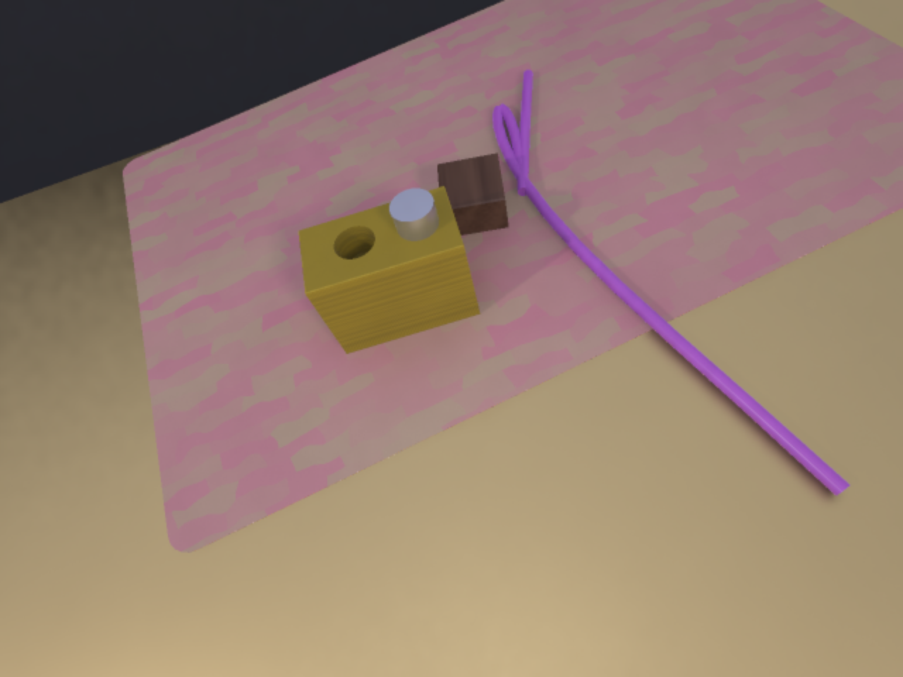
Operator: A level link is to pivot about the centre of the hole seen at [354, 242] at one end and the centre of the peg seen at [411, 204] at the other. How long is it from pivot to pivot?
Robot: roughly 0.03 m
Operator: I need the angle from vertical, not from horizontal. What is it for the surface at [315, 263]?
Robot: roughly 90 deg
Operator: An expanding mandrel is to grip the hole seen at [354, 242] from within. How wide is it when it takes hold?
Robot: roughly 0.02 m
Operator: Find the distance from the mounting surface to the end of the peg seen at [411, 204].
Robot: roughly 0.01 m
